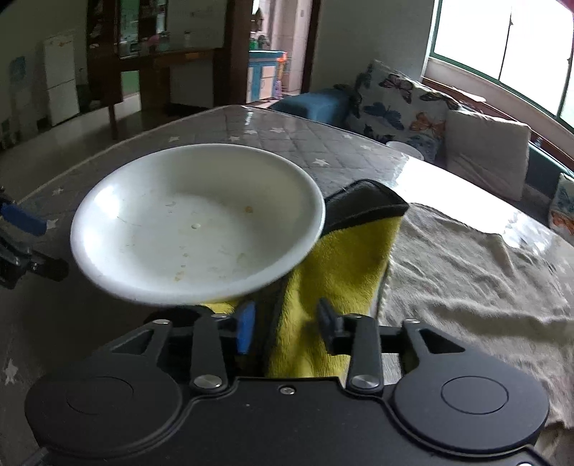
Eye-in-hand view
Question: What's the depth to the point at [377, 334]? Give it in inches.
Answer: 3.2 inches

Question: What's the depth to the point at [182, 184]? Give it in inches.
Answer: 11.3 inches

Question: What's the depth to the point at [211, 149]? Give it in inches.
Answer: 11.5 inches

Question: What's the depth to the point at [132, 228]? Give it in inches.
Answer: 9.2 inches

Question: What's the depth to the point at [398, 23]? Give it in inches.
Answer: 47.4 inches

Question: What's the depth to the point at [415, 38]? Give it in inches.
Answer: 48.1 inches

